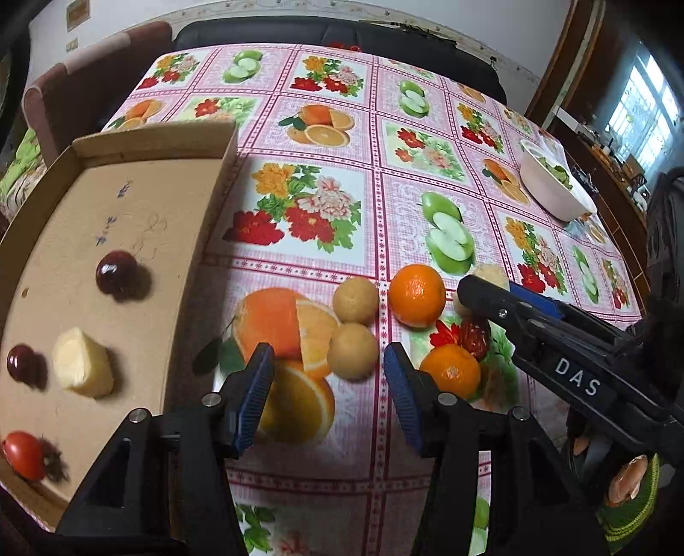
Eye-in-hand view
sensor-to-spot at pixel column 381, row 293 distance:
16 centimetres
the spot at pixel column 409, row 401 / the spot at pixel column 345, row 339 distance:
5 centimetres
the spot at pixel column 279, row 131–the spot at pixel column 381, row 293 distance:
19 centimetres
the spot at pixel column 409, row 401 or the spot at pixel column 438, row 339 in front:
The spot at pixel column 409, row 401
the spot at pixel column 345, row 339 depth:
12 centimetres
deeper object, the spot at pixel column 279, row 131 vs the spot at pixel column 193, row 142:
The spot at pixel column 279, row 131
distance camera to the spot at pixel column 234, row 126:
18 centimetres
the spot at pixel column 234, row 126 to the spot at pixel column 193, row 142 dist:
4 centimetres
